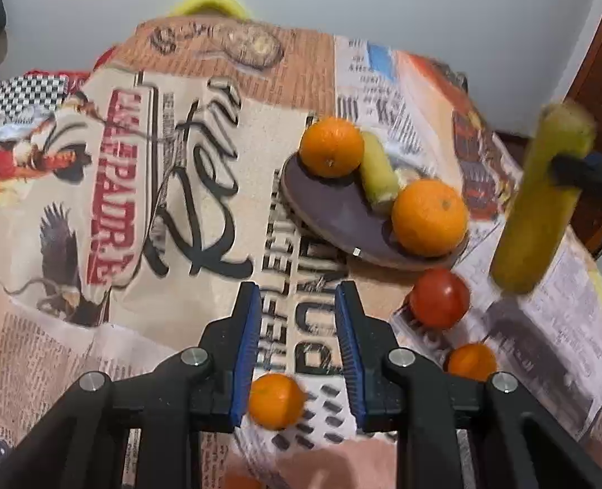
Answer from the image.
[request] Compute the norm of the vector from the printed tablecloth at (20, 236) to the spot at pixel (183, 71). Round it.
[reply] 30cm
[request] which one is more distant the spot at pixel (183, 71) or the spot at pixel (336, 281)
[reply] the spot at pixel (183, 71)
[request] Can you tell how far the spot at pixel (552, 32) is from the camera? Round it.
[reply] 126cm
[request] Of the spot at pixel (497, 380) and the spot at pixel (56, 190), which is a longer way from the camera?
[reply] the spot at pixel (56, 190)
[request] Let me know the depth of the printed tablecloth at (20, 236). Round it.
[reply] 19cm
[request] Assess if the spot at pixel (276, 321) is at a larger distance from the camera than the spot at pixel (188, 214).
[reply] nope
